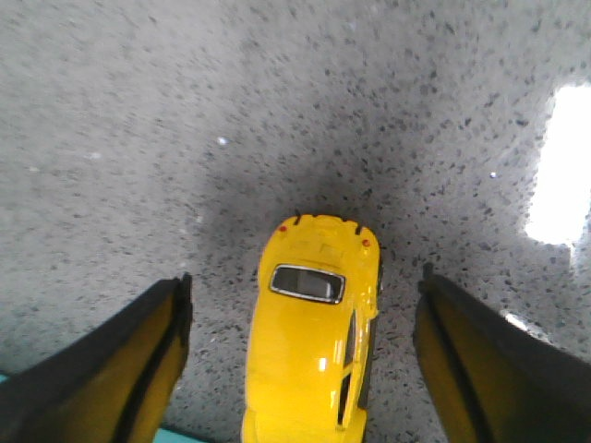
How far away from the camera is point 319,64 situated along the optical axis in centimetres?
18.4

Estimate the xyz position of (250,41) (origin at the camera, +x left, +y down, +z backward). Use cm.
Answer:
(1.9, -6.8, -19.3)

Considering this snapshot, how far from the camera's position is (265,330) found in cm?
15.1

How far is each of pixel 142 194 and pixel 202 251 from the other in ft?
0.135

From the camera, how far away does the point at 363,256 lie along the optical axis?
15.6cm

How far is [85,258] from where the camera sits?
23.2 centimetres

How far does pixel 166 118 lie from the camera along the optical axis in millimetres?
210

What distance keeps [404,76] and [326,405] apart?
12.1 cm

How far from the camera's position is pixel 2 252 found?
0.252m

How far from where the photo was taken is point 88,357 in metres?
0.074

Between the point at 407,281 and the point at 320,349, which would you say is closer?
the point at 320,349

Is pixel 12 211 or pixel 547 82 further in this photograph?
pixel 12 211

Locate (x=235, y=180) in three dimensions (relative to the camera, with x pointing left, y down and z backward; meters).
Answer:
(0.027, -0.009, -0.201)

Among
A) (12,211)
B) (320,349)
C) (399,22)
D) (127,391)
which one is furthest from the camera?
(12,211)

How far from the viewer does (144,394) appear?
8.9 centimetres

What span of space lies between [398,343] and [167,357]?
11.0 cm

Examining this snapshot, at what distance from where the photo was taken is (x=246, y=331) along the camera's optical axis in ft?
0.671

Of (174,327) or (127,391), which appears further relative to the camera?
(174,327)

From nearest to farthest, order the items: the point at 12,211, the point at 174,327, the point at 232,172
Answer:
the point at 174,327 → the point at 232,172 → the point at 12,211

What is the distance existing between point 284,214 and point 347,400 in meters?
0.077

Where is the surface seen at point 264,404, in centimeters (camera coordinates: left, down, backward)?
(1.0, 6.7, -15.0)

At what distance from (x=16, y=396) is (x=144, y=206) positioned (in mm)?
160

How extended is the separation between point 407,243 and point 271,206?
5.9cm
